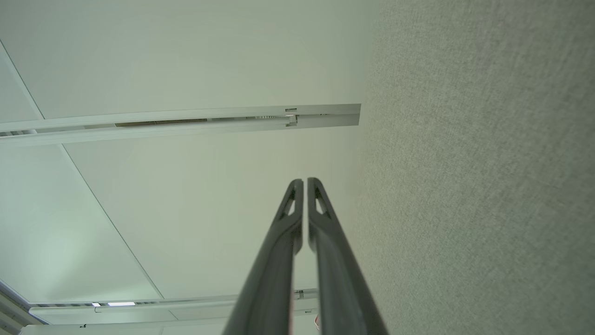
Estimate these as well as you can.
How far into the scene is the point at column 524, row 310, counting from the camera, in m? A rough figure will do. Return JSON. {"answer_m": 0.12}
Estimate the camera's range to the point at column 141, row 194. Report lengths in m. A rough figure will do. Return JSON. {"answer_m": 0.86}
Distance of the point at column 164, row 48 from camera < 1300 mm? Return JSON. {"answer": true}
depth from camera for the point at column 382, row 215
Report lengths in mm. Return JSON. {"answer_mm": 304}
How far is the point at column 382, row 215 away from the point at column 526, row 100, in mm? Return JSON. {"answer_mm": 212}
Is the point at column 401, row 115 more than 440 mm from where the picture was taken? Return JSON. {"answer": false}
